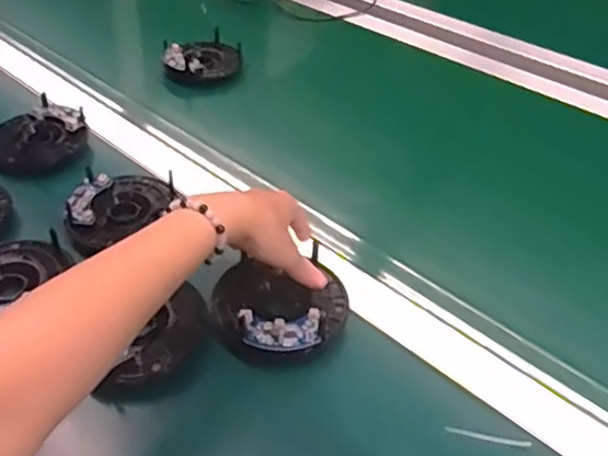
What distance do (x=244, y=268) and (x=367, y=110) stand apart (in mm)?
602

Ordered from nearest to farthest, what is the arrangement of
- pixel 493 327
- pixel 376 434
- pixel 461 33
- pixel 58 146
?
pixel 376 434 → pixel 493 327 → pixel 58 146 → pixel 461 33

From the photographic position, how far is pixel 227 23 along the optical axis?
1.084 meters

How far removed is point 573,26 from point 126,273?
2.076m

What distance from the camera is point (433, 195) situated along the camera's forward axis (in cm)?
109.9

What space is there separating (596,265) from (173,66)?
71.9cm

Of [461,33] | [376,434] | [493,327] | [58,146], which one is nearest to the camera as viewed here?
[376,434]

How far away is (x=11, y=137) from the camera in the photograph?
0.662 meters

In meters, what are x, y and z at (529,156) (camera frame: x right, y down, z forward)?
(0.359, -0.116, 1.048)

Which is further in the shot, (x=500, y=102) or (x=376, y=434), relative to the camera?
(x=500, y=102)

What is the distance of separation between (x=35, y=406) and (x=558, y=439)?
1.099 feet

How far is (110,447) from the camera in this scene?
0.462 m

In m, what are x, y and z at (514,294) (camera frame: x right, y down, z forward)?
(0.343, 0.106, 1.092)

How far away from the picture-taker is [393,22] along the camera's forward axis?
3.253 feet

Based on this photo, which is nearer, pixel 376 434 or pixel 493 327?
pixel 376 434

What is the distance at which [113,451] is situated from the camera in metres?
0.458

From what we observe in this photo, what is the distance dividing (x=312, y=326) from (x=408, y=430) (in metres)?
0.094

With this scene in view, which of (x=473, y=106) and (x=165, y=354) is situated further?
(x=473, y=106)

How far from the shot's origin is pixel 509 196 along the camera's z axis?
1071mm

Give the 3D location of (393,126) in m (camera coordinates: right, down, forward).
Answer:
(0.149, -0.169, 1.074)

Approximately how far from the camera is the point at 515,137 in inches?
41.18

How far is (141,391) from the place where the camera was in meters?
0.454
